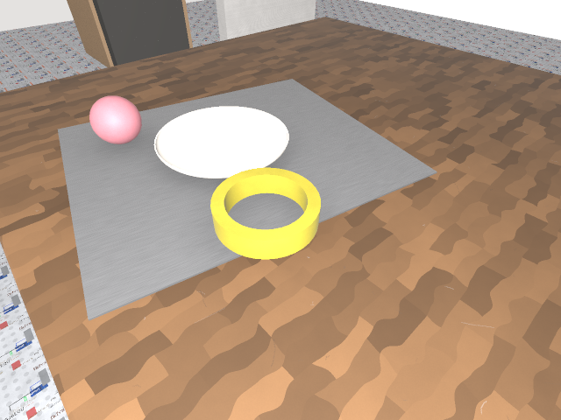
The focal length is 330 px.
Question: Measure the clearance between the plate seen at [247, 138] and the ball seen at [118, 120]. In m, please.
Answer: 0.02

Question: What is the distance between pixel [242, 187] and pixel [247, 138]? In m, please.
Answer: 0.12

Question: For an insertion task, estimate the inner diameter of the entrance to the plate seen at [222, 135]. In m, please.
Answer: 0.16

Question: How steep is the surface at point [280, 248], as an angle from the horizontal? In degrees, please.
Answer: 90

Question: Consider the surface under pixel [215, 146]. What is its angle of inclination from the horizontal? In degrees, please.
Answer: 0

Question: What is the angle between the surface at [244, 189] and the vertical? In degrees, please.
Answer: 0

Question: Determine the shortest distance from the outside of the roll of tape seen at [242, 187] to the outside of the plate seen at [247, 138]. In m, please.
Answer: 0.01

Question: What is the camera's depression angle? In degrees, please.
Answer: 43

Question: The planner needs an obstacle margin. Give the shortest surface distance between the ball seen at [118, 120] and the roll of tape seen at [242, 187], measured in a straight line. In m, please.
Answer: 0.15

